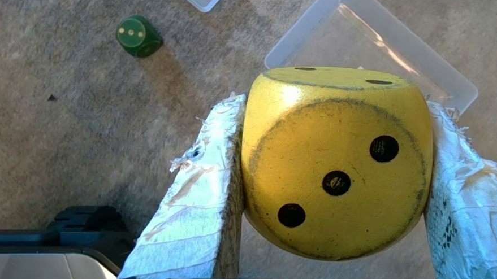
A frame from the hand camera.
Would you say the green die is wider than 0.026 metres? (Y/N)
Y.
How far is the green die from me, looking through this camera? A rough figure will do.
Close to 0.55 metres.
How far off is the green die at <137, 36> from the wheel at <87, 218>? A rough figure will do.
Looks like 0.27 metres.
